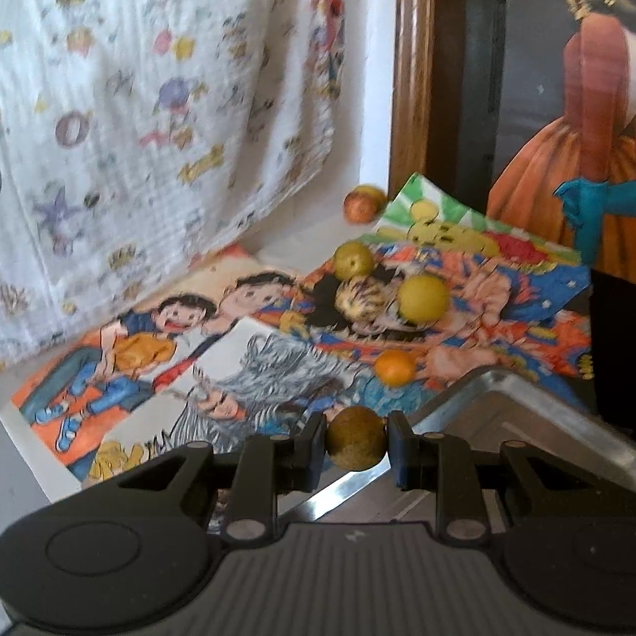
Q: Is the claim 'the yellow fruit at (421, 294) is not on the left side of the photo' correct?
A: Yes
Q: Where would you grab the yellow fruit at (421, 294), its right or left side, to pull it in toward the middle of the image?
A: Left
